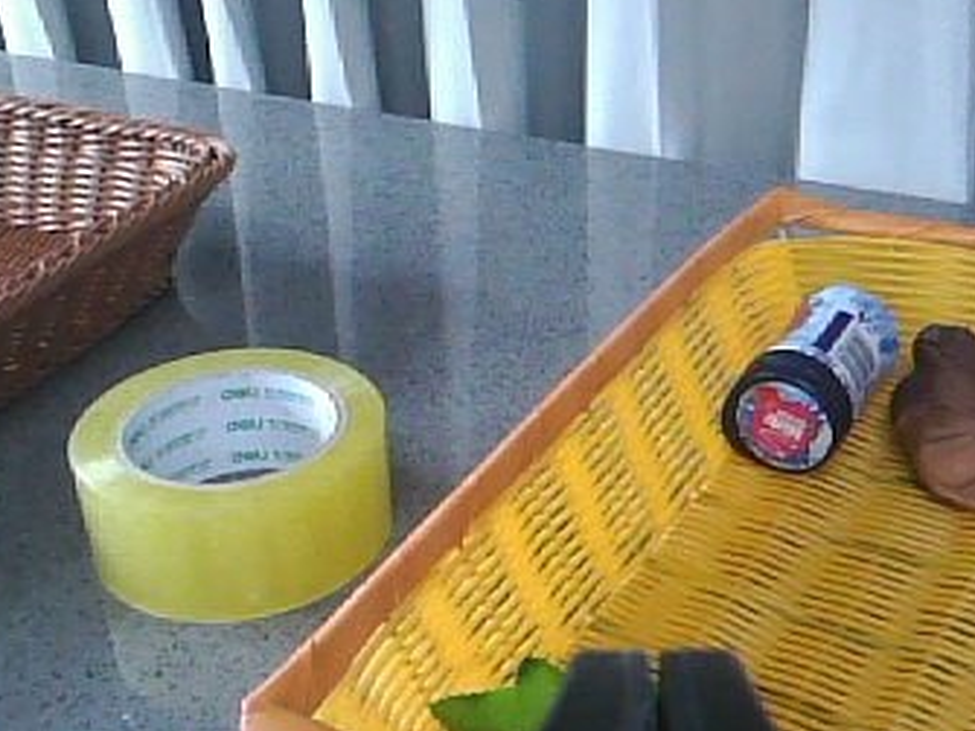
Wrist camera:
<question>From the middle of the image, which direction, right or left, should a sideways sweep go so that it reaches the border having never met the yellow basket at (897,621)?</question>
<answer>left</answer>
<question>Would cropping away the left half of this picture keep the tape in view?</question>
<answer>no</answer>
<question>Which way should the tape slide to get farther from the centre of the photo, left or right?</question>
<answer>left</answer>
